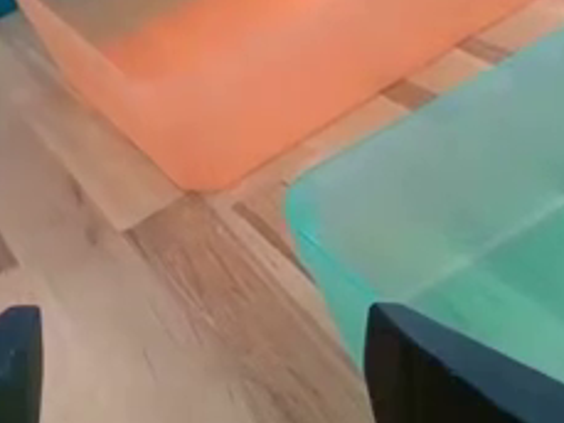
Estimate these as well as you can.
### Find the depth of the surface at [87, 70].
36.6 cm

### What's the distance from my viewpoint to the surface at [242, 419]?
26.6 cm

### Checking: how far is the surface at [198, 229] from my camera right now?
33.6 cm

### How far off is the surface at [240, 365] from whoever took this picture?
28.2 cm

